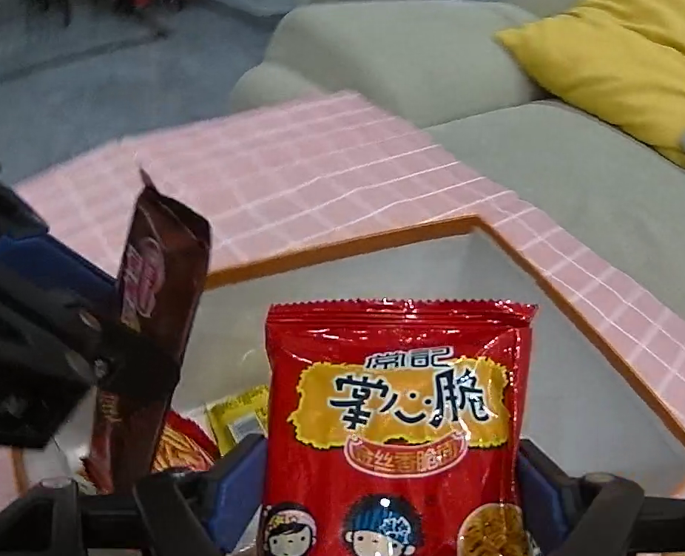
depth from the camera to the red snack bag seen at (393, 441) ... 131 mm.
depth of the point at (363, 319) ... 155 mm.
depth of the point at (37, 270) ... 140 mm.
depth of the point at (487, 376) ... 141 mm.
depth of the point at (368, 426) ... 135 mm.
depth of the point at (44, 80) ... 1708 mm.
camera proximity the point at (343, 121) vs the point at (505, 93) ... The point at (343, 121).
